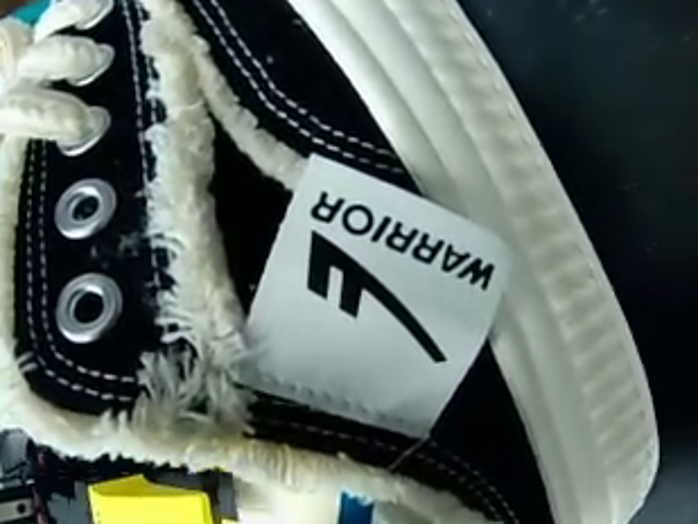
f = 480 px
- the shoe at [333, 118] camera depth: 3 in
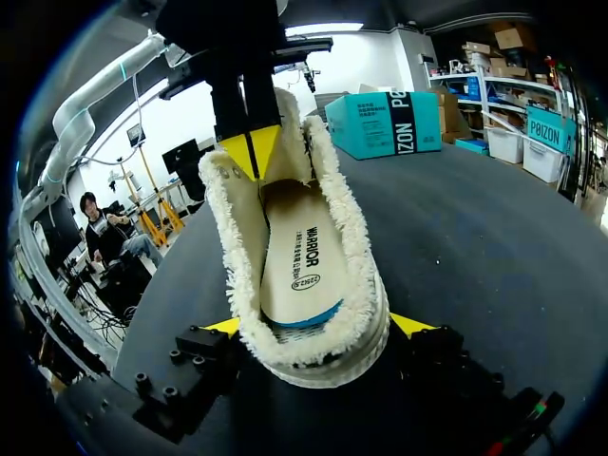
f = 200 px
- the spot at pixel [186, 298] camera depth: 6 in
